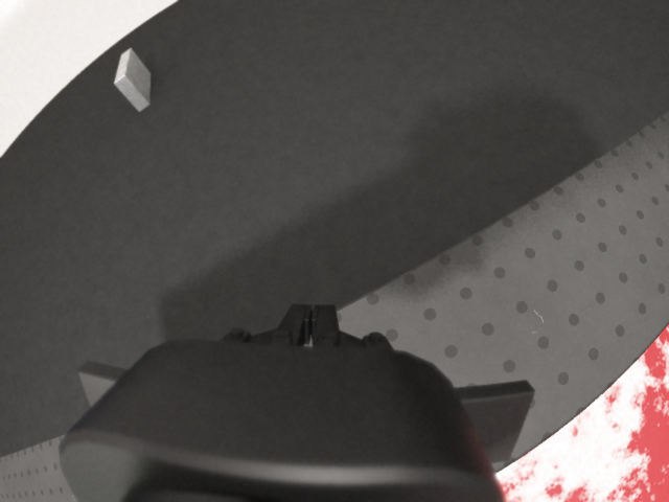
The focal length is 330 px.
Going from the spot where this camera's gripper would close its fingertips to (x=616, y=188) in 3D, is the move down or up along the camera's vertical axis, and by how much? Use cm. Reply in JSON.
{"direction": "up", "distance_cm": 7.1}

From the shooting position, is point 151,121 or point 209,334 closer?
point 209,334

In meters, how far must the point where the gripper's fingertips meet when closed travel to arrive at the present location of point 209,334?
0.933

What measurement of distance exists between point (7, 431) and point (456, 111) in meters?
2.725

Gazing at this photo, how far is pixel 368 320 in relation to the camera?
183 millimetres

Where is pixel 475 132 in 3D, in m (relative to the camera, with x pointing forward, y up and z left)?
(1.021, 0.404, -0.479)

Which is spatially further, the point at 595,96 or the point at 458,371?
the point at 595,96

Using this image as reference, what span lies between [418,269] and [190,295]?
100.9 cm

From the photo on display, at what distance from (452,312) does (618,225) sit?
13.1 centimetres

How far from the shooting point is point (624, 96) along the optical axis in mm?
925

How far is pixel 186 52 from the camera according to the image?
6.191 ft

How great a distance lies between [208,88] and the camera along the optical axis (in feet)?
5.098

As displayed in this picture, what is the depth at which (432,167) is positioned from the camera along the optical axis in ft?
3.293

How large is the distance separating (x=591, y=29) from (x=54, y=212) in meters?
3.284

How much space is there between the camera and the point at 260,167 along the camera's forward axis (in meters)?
1.186

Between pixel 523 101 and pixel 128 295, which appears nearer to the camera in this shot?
pixel 523 101

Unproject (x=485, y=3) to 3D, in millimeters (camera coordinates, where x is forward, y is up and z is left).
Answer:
(1360, 1367, -835)

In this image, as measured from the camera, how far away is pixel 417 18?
1.397 m

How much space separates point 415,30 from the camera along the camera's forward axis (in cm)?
134.8

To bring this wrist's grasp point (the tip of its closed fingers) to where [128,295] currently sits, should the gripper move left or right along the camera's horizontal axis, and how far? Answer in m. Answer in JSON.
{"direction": "left", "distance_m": 0.789}

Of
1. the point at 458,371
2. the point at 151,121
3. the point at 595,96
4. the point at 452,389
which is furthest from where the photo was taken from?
the point at 151,121

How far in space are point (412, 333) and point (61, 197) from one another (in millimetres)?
2326

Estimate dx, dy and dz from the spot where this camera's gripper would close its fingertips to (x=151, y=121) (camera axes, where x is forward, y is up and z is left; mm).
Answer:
(1451, 754, 1024)

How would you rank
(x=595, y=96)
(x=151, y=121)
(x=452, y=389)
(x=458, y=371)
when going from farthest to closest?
(x=151, y=121) → (x=595, y=96) → (x=458, y=371) → (x=452, y=389)

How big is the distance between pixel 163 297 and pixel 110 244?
0.490 m

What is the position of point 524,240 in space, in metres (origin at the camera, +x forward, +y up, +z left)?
(0.177, 0.007, -0.113)

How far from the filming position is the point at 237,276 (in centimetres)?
101.8
